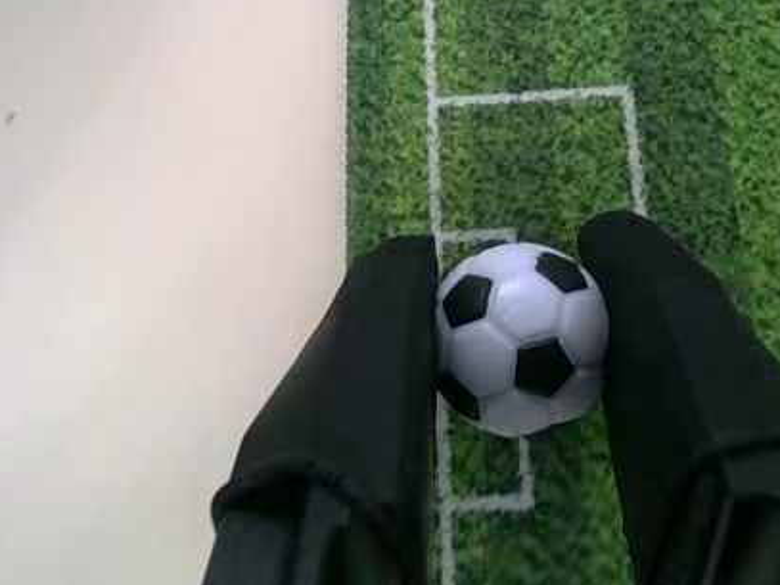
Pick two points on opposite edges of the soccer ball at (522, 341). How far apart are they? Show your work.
Physical size ≈ 2.2 cm
Endpoints: (522, 242), (522, 438)
Size in the image = 438 − 242 = 196 px
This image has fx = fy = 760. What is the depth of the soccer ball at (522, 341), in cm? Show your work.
Distance from the camera = focal length × physical size / size in the image = 760 × 2.2 / 196 = 8.5 cm
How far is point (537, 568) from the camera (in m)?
0.096
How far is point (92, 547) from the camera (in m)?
0.108
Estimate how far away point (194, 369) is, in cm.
11.4
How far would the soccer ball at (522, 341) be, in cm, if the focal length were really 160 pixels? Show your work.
Distance from the camera = focal length × physical size / size in the image = 160 × 2.2 / 196 = 1.8 cm
